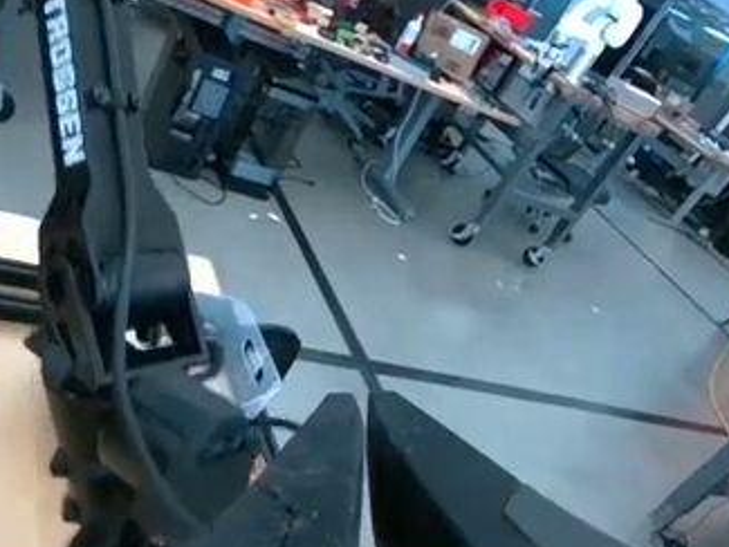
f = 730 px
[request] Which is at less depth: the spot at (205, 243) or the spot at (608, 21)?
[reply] the spot at (205, 243)
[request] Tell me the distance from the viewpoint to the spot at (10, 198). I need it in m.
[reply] 2.24 metres
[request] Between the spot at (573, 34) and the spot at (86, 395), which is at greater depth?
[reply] the spot at (573, 34)
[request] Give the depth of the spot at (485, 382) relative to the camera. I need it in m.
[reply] 2.92 metres
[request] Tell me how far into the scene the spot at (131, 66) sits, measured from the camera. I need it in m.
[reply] 0.39 metres
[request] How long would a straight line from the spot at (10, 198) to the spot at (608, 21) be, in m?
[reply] 2.75 metres
